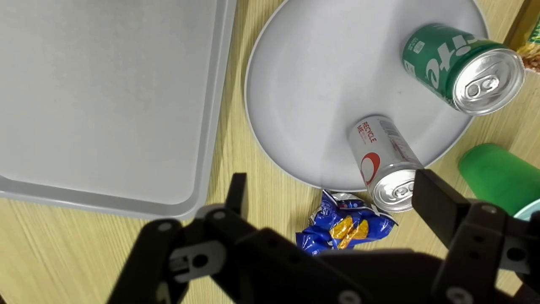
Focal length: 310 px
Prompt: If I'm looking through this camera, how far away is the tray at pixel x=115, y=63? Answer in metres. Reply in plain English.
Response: From the look of it, the tray at pixel x=115, y=63 is 0.330 m from the camera.

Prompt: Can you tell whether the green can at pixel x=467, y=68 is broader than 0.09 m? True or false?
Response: False

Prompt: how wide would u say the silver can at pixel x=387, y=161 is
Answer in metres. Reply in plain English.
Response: A gripper closing on the silver can at pixel x=387, y=161 needs an opening of about 0.053 m.

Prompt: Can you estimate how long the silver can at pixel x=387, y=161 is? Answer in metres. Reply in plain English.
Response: The real-world length of the silver can at pixel x=387, y=161 comes to approximately 0.111 m.

